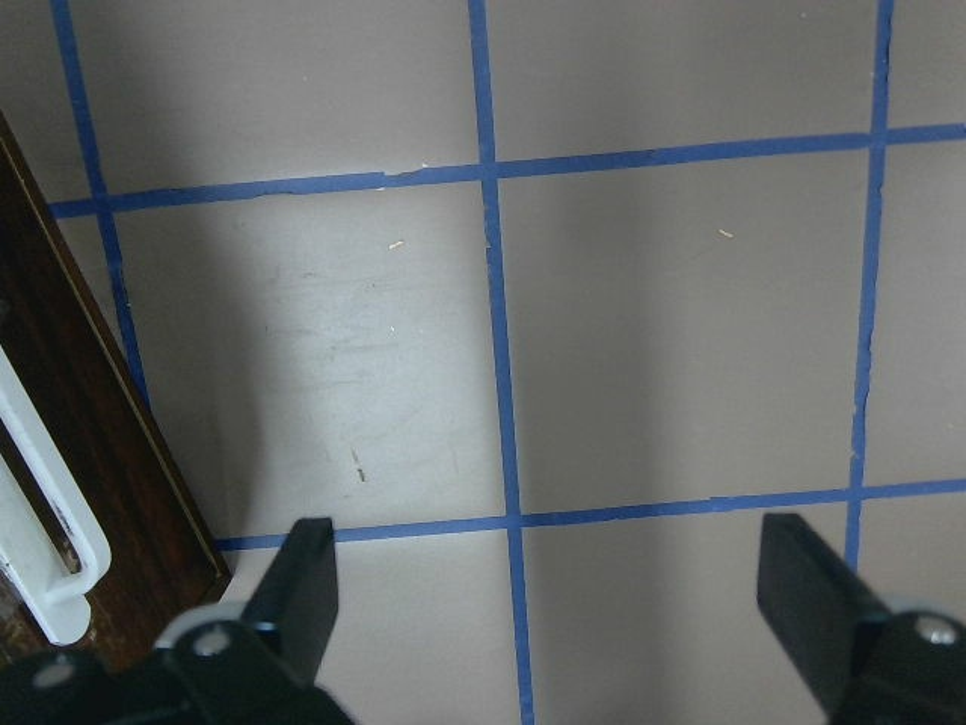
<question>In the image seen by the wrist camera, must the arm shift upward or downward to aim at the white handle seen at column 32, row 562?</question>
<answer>Down, as the camera sees it.</answer>
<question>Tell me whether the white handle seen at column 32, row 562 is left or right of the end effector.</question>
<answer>From what I can see, left.</answer>
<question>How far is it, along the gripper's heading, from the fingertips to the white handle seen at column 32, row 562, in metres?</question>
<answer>0.135 meters.</answer>
